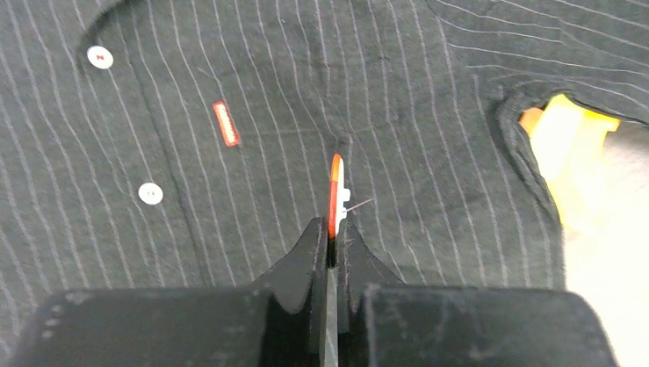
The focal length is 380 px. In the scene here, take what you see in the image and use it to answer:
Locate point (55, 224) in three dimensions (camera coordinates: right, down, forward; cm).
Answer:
(-15.6, 2.4, 22.3)

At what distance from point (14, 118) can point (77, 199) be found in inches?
2.27

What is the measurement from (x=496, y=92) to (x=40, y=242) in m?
0.268

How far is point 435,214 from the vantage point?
203mm

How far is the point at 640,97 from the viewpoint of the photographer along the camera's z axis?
0.191 m

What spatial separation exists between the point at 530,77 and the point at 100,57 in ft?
0.772

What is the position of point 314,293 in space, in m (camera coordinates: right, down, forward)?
(-0.002, 0.027, 0.093)

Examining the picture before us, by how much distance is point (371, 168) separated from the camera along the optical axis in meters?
0.211

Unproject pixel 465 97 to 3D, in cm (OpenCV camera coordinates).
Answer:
(7.6, -4.6, 19.9)

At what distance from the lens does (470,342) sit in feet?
0.102

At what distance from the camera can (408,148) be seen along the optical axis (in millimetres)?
207

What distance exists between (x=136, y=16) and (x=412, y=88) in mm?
162

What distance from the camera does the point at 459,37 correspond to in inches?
8.34

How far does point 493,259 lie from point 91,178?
0.234 meters

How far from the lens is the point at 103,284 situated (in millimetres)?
225

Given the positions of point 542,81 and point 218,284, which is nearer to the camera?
point 542,81

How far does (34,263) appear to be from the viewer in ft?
0.737

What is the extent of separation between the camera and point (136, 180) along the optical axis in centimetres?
22.1

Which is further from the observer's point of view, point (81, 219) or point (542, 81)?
point (81, 219)

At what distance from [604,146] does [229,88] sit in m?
0.231

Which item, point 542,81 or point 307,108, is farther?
point 307,108
